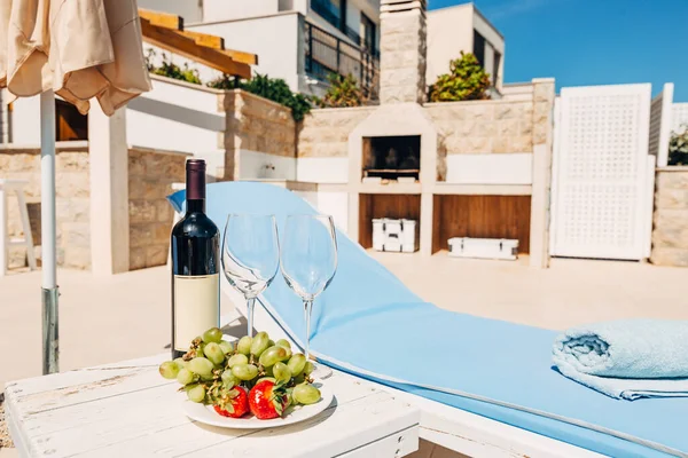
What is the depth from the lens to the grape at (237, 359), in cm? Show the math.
Opposite edges: (227, 363), (247, 357)
Physical size parallel to the image plane ≈ 3.8 cm
Size in the image = √((247 − 227)² + (363 − 357)²) = 21 px
Focal length ≈ 520 px
Depth = focal length × physical size ÷ size in the image = 520 × 3.8 ÷ 21 = 94.1 cm
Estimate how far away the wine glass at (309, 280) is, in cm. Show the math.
Opposite edges: (315, 214), (315, 378)
Physical size parallel to the image plane ≈ 37.7 cm
Size in the image = 378 − 214 = 164 px
Depth = focal length × physical size ÷ size in the image = 520 × 37.7 ÷ 164 = 119.5 cm
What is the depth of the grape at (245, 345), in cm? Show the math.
Opposite edges: (246, 335), (242, 354)
Physical size parallel to the image plane ≈ 3.7 cm
Size in the image = √((246 − 242)² + (354 − 335)²) = 19 px
Depth = focal length × physical size ÷ size in the image = 520 × 3.7 ÷ 19 = 101.3 cm
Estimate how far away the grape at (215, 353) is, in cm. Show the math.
Opposite edges: (207, 343), (220, 364)
Physical size parallel to the image plane ≈ 4.6 cm
Size in the image = √((220 − 207)² + (364 − 343)²) = 25 px
Depth = focal length × physical size ÷ size in the image = 520 × 4.6 ÷ 25 = 95.7 cm
